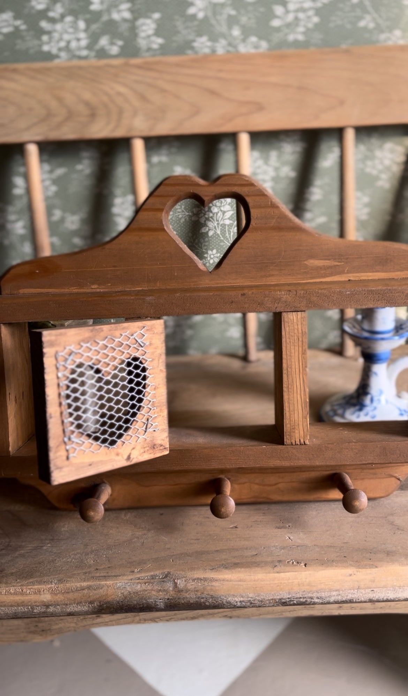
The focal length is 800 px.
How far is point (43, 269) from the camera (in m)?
0.823
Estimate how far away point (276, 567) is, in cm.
81.7
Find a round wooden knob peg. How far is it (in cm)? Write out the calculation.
Position in the image: (350, 494)
Endpoints: (338, 474), (361, 512)
Size in the image = √((361 - 338)² + (512 - 474)²) = 44 px
True size ≈ 4.5 cm
Depth = focal length × true size / size in the image = 800 × 4.5 / 44 = 81.8 cm
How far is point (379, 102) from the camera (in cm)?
121.3
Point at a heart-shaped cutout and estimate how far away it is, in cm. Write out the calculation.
Position in the image: (106, 399)
Endpoints: (80, 432), (138, 357)
Size in the image = √((138 - 80)² + (432 - 357)²) = 95 px
True size ≈ 9.2 cm
Depth = focal length × true size / size in the image = 800 × 9.2 / 95 = 77.5 cm
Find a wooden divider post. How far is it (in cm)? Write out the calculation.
Position in the image: (292, 377)
Endpoints: (289, 312), (293, 444)
Size in the image = √((293 - 289)² + (444 - 312)²) = 132 px
True size ≈ 13.7 cm
Depth = focal length × true size / size in the image = 800 × 13.7 / 132 = 83.0 cm
